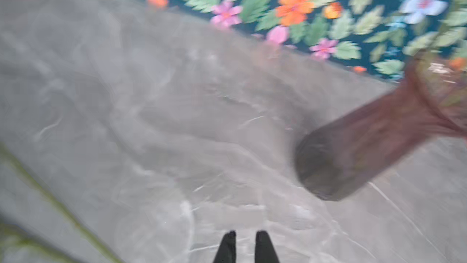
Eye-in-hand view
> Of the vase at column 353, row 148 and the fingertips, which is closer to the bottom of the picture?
the fingertips
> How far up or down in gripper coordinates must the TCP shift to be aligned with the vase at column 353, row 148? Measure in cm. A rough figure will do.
10 cm down
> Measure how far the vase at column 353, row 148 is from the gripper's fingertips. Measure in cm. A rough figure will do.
25 cm
